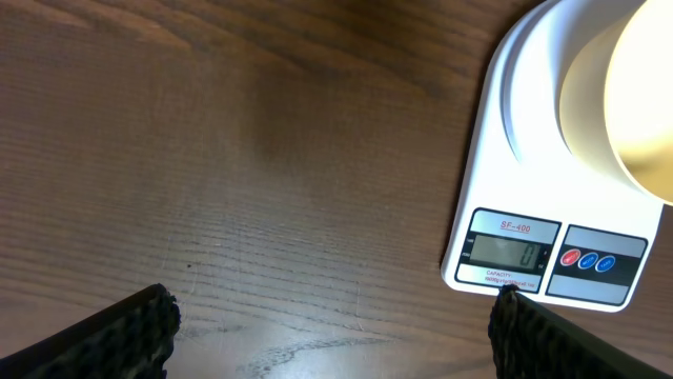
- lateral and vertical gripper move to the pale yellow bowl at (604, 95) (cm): 13.1 right, then 4.1 up
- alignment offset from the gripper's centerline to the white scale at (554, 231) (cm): 15.2 right, then 5.9 down
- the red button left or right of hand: right
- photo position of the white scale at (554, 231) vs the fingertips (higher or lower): higher
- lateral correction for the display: right
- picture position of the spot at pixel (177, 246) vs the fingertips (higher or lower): higher
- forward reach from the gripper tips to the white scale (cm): 13.2
